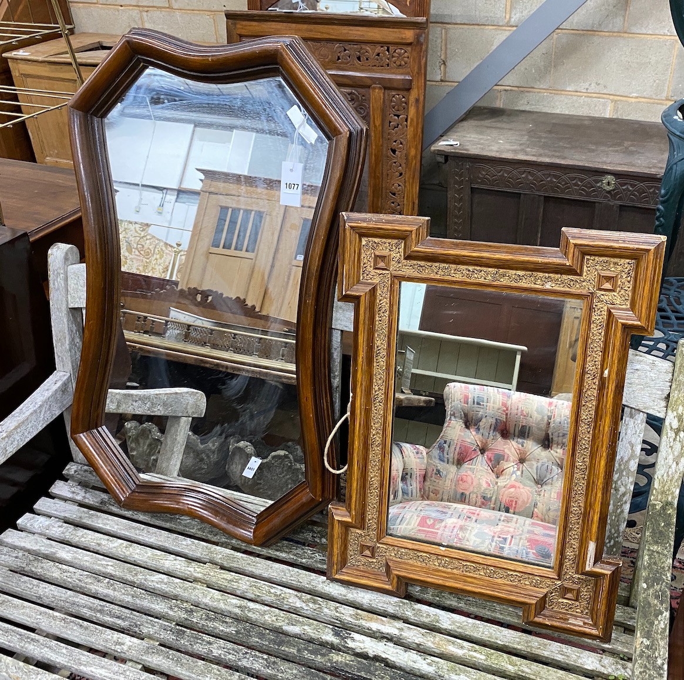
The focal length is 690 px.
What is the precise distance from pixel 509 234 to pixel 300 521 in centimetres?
166

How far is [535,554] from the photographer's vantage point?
3.43ft

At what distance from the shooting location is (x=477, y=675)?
3.35 ft

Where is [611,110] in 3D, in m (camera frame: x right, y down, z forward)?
(1.08, -0.92, 2.77)

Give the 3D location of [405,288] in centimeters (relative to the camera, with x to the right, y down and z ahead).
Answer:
(9, -7, 100)

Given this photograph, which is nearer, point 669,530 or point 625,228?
point 669,530

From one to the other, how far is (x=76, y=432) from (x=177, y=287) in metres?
0.35

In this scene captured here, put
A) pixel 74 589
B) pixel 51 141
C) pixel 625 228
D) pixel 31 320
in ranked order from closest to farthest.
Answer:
pixel 74 589 < pixel 31 320 < pixel 625 228 < pixel 51 141

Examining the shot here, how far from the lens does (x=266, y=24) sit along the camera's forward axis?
8.43 feet

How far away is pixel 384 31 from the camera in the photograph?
2451 mm

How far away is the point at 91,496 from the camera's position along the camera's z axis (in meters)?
1.37

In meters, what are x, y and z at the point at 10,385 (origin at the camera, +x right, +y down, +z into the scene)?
(-0.68, 0.09, 1.41)

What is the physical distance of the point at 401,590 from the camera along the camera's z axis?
112cm

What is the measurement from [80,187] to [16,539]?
0.66 metres

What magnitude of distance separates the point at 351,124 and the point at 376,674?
81 centimetres

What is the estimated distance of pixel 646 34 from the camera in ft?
8.51

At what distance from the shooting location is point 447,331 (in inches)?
39.6

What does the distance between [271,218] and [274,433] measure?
384mm

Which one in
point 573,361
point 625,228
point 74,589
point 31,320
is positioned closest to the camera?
point 573,361

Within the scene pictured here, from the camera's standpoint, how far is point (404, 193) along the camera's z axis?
2666 millimetres

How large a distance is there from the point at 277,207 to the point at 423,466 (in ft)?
1.62

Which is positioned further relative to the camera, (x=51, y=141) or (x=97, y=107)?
(x=51, y=141)
